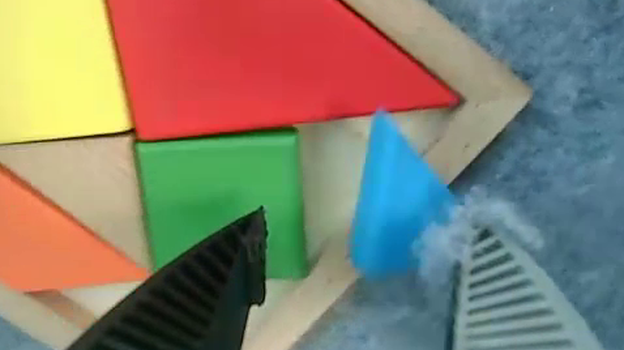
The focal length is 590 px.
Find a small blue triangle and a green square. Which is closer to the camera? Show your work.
Small blue triangle: pixel (393, 193), depth: about 11.3 cm
Green square: pixel (217, 188), depth: about 13.3 cm
Compare the depths: 11.3 < 13.3
Closer to the camera: small blue triangle
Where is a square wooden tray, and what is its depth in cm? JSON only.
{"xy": [490, 95], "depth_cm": 12.2}
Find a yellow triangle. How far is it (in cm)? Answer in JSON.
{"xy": [8, 25], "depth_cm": 12.4}
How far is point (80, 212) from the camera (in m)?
0.14
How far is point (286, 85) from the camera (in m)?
0.12
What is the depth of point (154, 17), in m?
0.12
